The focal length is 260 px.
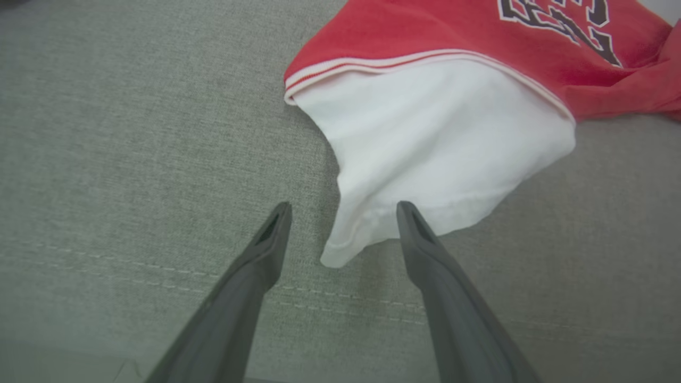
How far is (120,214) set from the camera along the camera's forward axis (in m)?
0.110

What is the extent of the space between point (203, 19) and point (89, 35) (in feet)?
0.204

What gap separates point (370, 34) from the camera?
0.130m

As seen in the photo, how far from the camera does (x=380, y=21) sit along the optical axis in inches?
5.18

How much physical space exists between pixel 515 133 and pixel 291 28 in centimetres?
14.3

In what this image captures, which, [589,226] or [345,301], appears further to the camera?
[589,226]

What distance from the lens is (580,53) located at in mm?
168

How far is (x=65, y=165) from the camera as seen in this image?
4.32 inches

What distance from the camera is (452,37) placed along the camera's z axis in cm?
13.6

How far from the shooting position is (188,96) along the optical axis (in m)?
0.129

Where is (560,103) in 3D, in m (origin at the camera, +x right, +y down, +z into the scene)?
(0.110, -0.051, 0.125)

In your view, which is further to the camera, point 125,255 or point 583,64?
point 583,64

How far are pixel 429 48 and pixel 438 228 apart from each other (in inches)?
3.61

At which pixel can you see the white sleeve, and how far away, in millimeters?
(425, 143), 116 millimeters

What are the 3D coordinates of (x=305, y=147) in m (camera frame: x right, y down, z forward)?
(-0.018, -0.029, 0.130)

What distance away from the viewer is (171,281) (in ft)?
0.356

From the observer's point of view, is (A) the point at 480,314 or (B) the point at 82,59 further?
(B) the point at 82,59

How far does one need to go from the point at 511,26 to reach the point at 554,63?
4.1 cm
